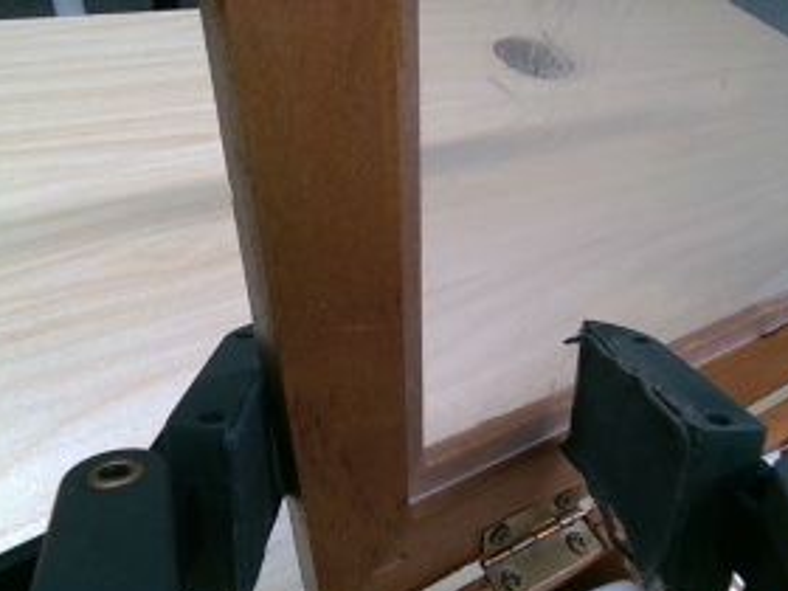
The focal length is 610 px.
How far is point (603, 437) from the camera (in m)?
0.089
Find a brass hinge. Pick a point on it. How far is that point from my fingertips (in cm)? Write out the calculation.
Where the fingertips would meet: at (437, 378), depth ≈ 11.4 cm
Brass hinge: at (541, 541), depth ≈ 10.4 cm
Ahead = object depth - fingertip depth = 10.4 - 11.4 = -1.0 cm
Right of the fingertips ≈ 1.7 cm
Down from the fingertips ≈ 2.7 cm
Distance = √(ahead² + right² + down²) = √((-1.0)² + 1.7² + 2.7²) = 3.3 cm
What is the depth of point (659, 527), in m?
0.076
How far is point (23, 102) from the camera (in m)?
0.249
